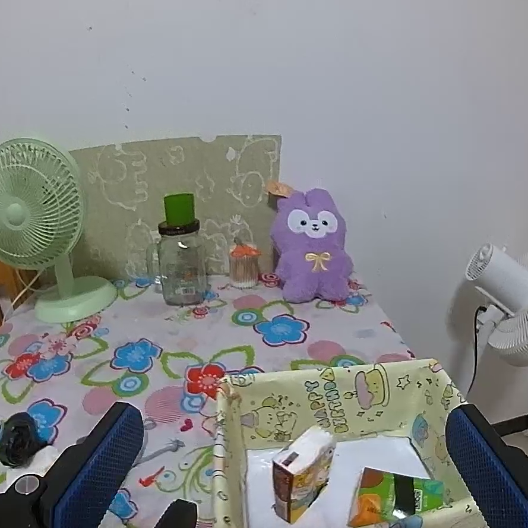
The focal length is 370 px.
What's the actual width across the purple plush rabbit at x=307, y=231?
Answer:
The purple plush rabbit at x=307, y=231: about 119mm.
